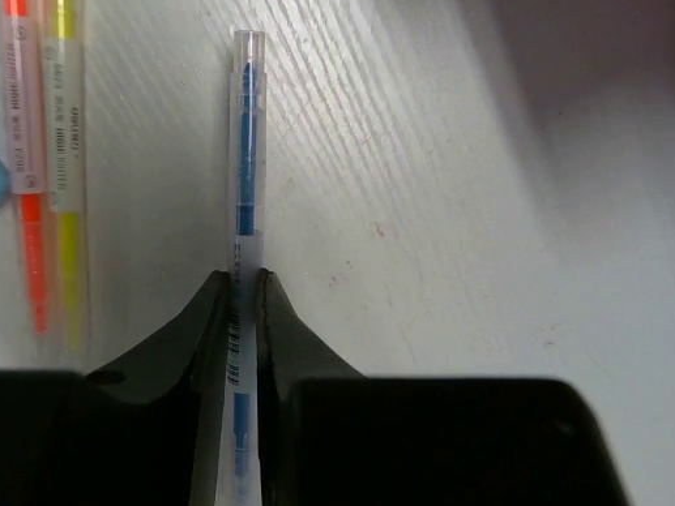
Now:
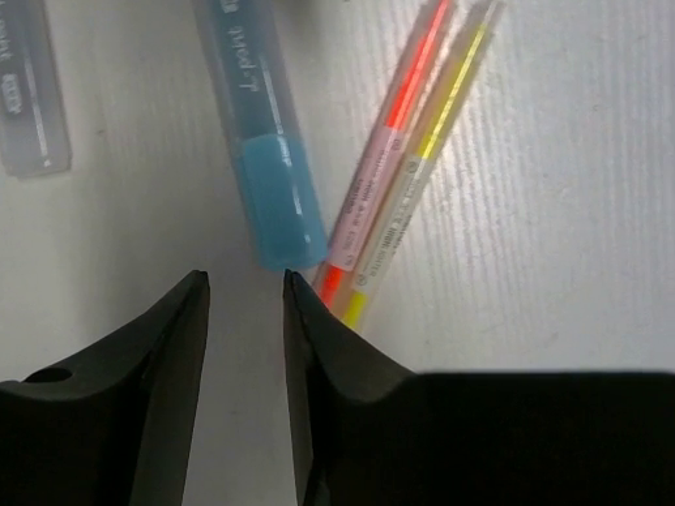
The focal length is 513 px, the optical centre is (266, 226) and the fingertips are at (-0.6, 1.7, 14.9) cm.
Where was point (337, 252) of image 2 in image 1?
[13, 176]
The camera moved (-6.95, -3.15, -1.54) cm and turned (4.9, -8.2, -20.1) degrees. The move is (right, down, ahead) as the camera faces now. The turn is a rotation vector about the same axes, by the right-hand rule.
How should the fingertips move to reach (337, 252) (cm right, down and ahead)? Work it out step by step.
Match in image 1: (13, 176)
Lens distortion: small
Without the rotation = (13, 176) rotated by (-4.9, 8.2, 20.1) degrees = (122, 155)
Disparity in x = 122 - 337 = -215 px
Pixels from centre = 122 - 266 = -144 px
Depth = (focal length * move right - pixels from centre * move ahead) / disparity = (513 * (-6.95) - (-144) * (-1.54)) / (-215) = (-3565.35 - 221.76) / (-215) = -3787.11 / (-215) = 17.6 cm
Right of the camera = (x - centre x) * depth / focal length = (337 - 266) * 17.6 / 513 = 2.4 cm
Down from the camera = (y - centre y) * depth / focal length = (252 - 226) * 17.6 / 513 = 0.9 cm
From the fingertips = (right, down, depth) - fingertips = (2.4, 0.9, 17.6) - (-0.6, 1.7, 14.9) = (3.0, -0.8, 2.7) cm
Between the fingers? no
